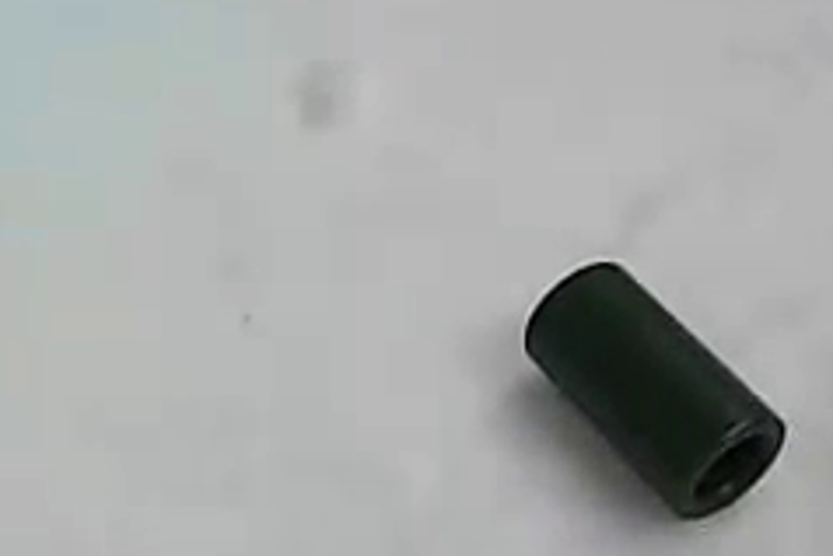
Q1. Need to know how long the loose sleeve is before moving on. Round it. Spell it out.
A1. four centimetres

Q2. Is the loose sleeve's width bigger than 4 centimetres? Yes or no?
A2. no

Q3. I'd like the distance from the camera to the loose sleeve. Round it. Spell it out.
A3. twenty centimetres

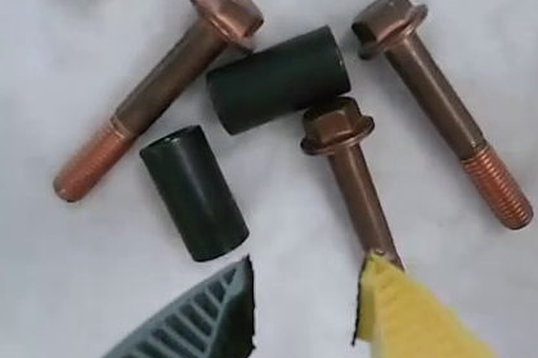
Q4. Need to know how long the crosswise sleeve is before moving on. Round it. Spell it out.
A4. four centimetres

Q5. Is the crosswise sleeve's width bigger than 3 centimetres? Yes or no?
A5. no

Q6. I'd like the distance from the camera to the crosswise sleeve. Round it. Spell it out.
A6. fifteen centimetres

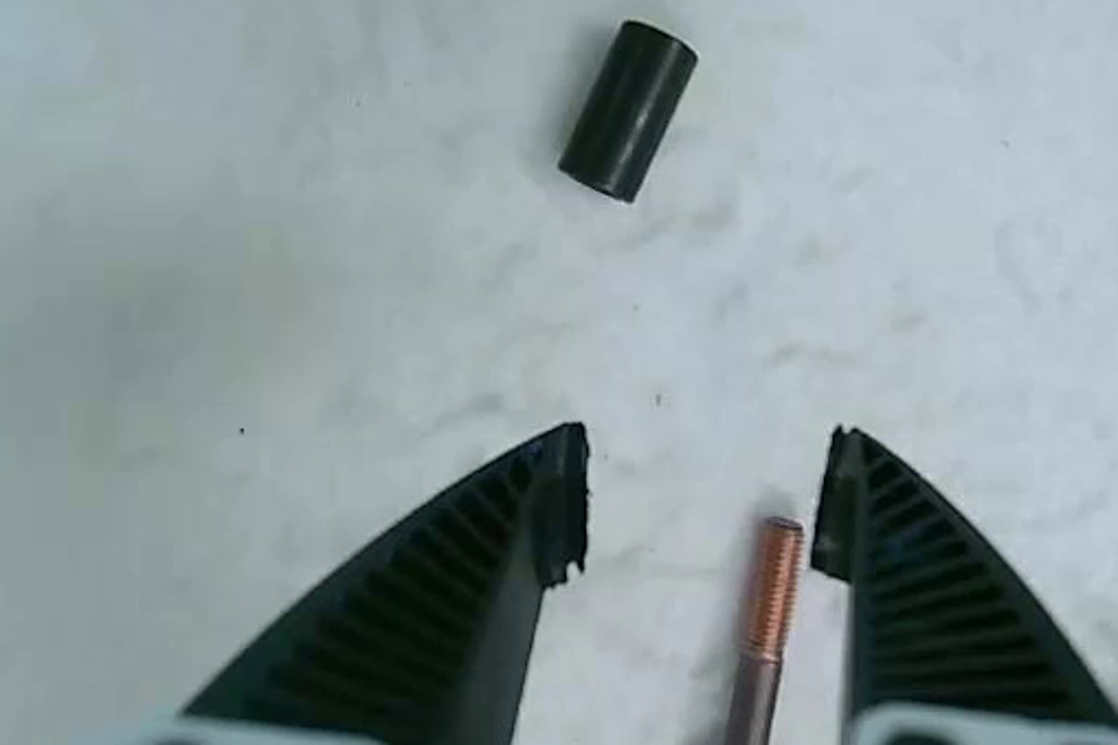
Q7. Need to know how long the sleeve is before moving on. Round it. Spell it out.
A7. three centimetres

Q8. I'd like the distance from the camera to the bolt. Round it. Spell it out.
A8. twenty-two centimetres

